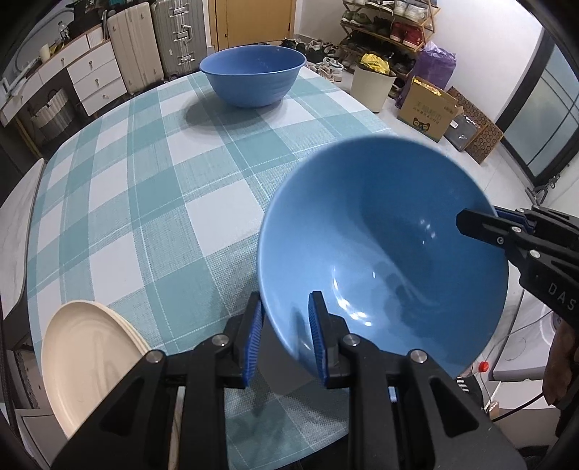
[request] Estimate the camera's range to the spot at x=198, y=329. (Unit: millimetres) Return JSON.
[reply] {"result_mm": 181}
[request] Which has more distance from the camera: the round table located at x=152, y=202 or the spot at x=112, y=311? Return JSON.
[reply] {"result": "round table located at x=152, y=202"}
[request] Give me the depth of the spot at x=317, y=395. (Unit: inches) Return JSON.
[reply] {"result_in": 6.4}
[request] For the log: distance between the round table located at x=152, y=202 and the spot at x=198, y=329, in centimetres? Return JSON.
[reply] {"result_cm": 16.1}
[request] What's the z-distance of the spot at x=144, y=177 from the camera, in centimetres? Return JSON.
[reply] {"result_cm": 24.8}
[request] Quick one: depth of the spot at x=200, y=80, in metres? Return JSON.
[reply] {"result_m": 0.371}
